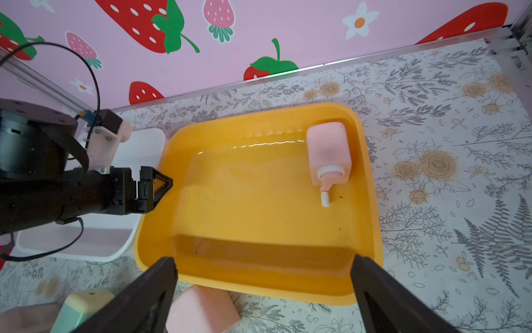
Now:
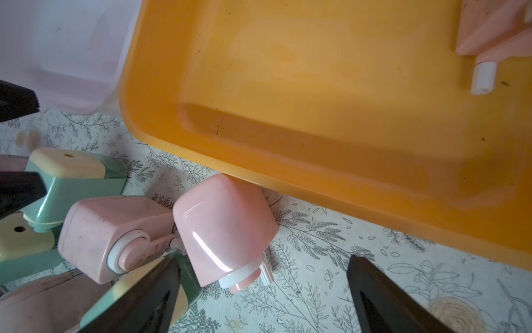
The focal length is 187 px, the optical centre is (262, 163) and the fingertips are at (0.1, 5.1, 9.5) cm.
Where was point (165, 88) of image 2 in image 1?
[162, 229]
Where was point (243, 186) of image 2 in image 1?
[209, 291]
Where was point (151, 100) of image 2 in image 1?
[153, 241]
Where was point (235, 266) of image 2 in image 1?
out of view
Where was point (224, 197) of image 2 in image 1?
[195, 300]
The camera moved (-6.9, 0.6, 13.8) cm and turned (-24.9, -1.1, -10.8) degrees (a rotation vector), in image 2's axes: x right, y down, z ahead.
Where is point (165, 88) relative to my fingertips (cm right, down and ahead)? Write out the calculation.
In image 1: (162, 229)
Lens distortion: small, but non-square pixels can throw off triangulation
Depth by eye ≈ 22.1 cm
Right of the camera ≈ -11.5 cm
Down from the camera ≈ -8.3 cm
Offset = (right, down, depth) − fingertips = (-11.5, -8.3, 22.1) − (0.1, 5.1, 9.5) = (-11.6, -13.4, 12.6) cm
Between the fingers? no
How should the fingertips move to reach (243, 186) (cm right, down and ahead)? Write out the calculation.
In image 1: (209, 291)
Lens distortion: small
Corrected for the turn = (209, 291) rotated by (24.9, 1.1, 10.8) degrees = (208, 185)
Shift in x = 208 − 243 = -35 px
Pixels from centre = 208 − 262 = -54 px
Depth = (focal length × move right − pixels from centre × move ahead) ÷ shift = (187 × (-6.9) − (-54) × 13.8) ÷ (-35) = (-1290.3 − (-745.2)) ÷ (-35) = -545.1 ÷ (-35) = 15.6 cm
Right of the camera = (x − centre x) × depth ÷ focal length = (243 − 262) × 15.6 ÷ 187 = -1.6 cm
Down from the camera = (y − centre y) × depth ÷ focal length = (186 − 163) × 15.6 ÷ 187 = 1.9 cm
Offset = (right, down, depth) − fingertips = (-1.6, 1.9, 15.6) − (0.1, 5.1, 9.5) = (-1.7, -3.2, 6.1) cm
Between the fingers? no
